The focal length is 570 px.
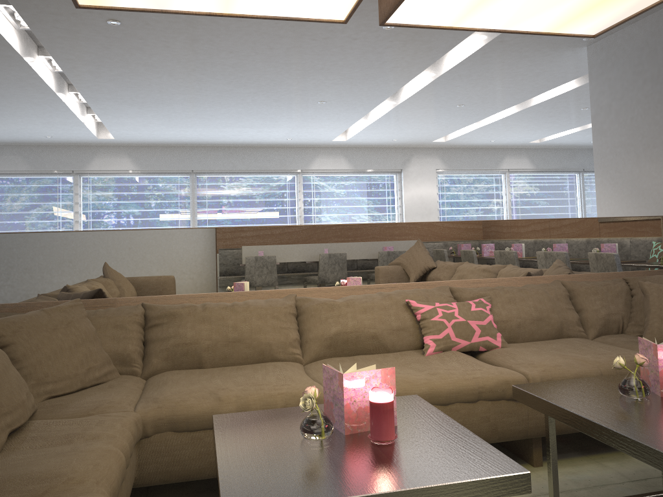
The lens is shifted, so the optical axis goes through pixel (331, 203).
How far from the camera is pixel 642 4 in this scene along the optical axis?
8.17 feet

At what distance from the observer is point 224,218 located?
9375 mm

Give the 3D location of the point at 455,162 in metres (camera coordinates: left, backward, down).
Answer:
(-2.21, -10.21, -0.73)

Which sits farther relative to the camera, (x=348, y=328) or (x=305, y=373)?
(x=348, y=328)

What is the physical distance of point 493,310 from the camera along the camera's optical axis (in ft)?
9.15

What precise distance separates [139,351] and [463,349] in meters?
1.42

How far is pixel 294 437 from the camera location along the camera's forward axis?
1503 millimetres

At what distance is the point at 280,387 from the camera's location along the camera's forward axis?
2078 mm

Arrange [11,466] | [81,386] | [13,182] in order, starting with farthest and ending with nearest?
[13,182] > [81,386] > [11,466]

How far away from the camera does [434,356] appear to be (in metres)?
2.51

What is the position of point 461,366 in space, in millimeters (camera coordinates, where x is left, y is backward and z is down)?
(-528, -2330, 664)

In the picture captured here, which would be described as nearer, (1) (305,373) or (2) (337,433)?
(2) (337,433)

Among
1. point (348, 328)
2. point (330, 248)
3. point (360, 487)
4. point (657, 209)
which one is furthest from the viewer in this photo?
point (657, 209)

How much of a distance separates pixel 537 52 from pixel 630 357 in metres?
3.30

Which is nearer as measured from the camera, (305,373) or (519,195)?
(305,373)

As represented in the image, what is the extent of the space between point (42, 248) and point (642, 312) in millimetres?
2910

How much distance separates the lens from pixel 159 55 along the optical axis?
474cm

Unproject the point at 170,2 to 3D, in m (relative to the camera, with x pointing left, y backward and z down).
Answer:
(0.65, -2.31, -0.81)

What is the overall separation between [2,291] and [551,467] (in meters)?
2.37

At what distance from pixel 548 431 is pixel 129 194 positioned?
27.0 ft

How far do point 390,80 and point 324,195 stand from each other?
4265 millimetres

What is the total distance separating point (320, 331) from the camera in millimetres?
2567

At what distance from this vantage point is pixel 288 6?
2.39m
